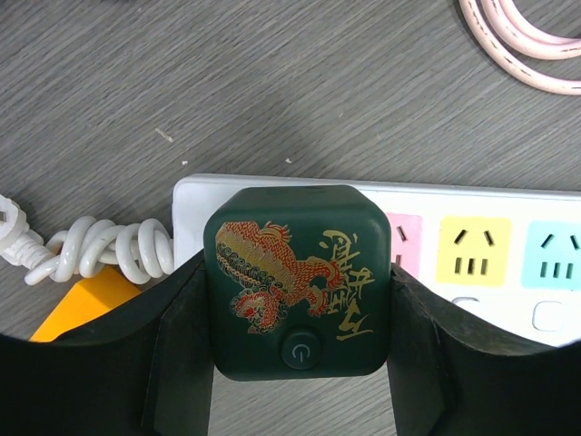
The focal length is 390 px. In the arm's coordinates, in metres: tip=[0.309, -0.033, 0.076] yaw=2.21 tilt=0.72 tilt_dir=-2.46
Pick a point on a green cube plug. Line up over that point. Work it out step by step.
Green cube plug: at (297, 263)
Going straight down, the gripper lands at: (305, 267)
Error right in the image ~ 0.000 m
Error up in the image ~ 0.011 m
Image right, in the arm's axes = (cos(yaw), sin(yaw)) = (cos(2.21), sin(2.21)) = (-0.597, 0.803)
Image up, in the arm's axes = (-sin(yaw), cos(yaw)) = (-0.803, -0.597)
Move = error right * image right + error up * image up = 0.000 * (-0.597, 0.803) + 0.011 * (-0.803, -0.597) = (-0.009, -0.007) m
New position = tip + move = (0.309, -0.033) + (-0.009, -0.007) = (0.300, -0.040) m
Length of the move = sqrt((-0.009)**2 + (-0.007)**2) = 0.011 m
Already lined up (within 0.02 m)? 0.011 < 0.02, so yes
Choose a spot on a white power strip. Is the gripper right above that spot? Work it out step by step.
White power strip: at (556, 259)
Going straight down, the gripper lands at: (305, 267)
Error right in the image ~ 0.118 m
Error up in the image ~ -0.007 m, after correcting for the viewing angle (in raw pixels, the point is above the landing spot)
Image right, in the arm's axes = (cos(yaw), sin(yaw)) = (cos(2.21), sin(2.21)) = (-0.597, 0.803)
Image up, in the arm's axes = (-sin(yaw), cos(yaw)) = (-0.803, -0.597)
Move = error right * image right + error up * image up = 0.118 * (-0.597, 0.803) + (-0.007) * (-0.803, -0.597) = (-0.065, 0.099) m
New position = tip + move = (0.309, -0.033) + (-0.065, 0.099) = (0.244, 0.066) m
Length of the move = sqrt((-0.065)**2 + 0.099**2) = 0.118 m
Lined up (within 0.02 m)? 0.118 >= 0.02, so no
